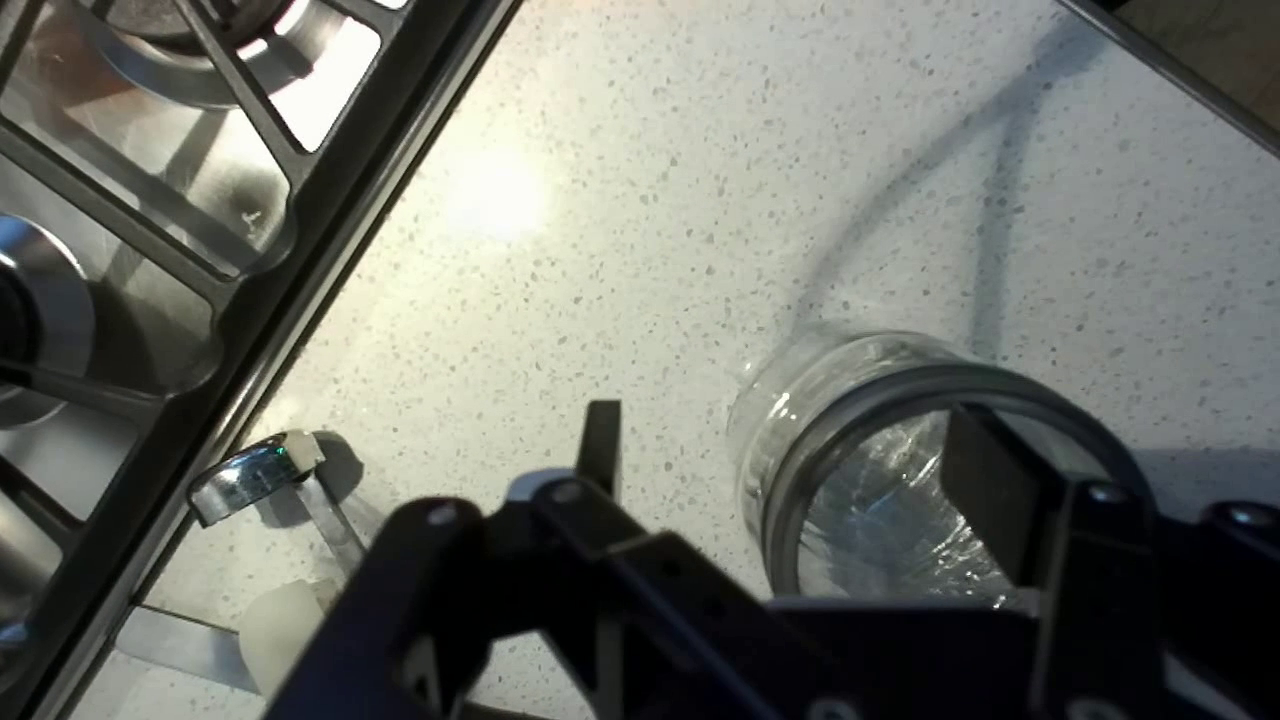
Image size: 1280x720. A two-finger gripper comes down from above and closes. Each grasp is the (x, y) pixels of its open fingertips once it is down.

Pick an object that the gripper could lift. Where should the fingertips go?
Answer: [[243, 427], [294, 508]]

